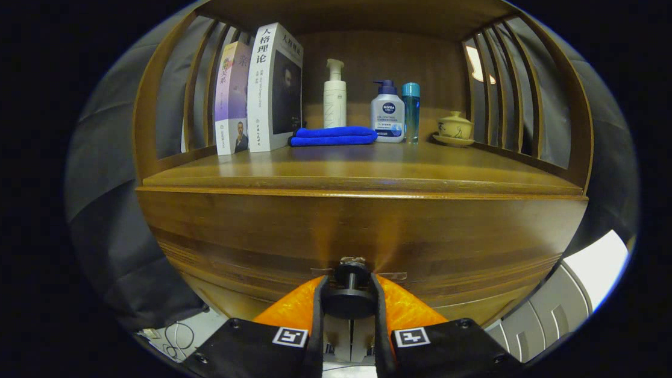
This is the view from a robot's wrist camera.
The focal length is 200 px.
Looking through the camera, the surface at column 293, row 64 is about 0.309 m away.
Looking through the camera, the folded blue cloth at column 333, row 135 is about 0.295 m away.
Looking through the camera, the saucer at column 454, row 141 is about 0.312 m away.
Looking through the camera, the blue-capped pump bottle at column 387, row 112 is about 0.313 m away.
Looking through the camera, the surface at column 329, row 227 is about 0.121 m away.
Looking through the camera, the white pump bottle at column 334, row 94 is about 0.335 m away.
